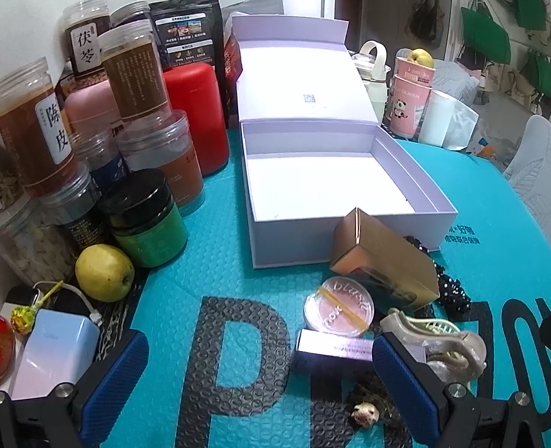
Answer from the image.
1. Can you measure the yellow-green apple near (104,273) to the purple stick box near (336,346)?
About 19.5 centimeters.
2. So how far away from us is the round pink compact near (341,313) in this picture?
About 18.8 centimeters.
3. What depth does the camera see the yellow-green apple near (104,273) at?
About 19.9 centimeters.
4. Tell me if the purple stick box near (336,346) is nearer to the camera than 9 centimeters. Answer yes or no.
No.
5. For this photo, is point (341,351) or the black dotted scrunchie near (453,291) closer to the camera?
Point (341,351).
6. Which of these is closer to the viewer: the green jar near (151,229) or the charm near (365,412)?
The charm.
7. What distance separates the black dotted scrunchie near (453,291) from the round pink compact near (341,313)?
About 12.7 centimeters.
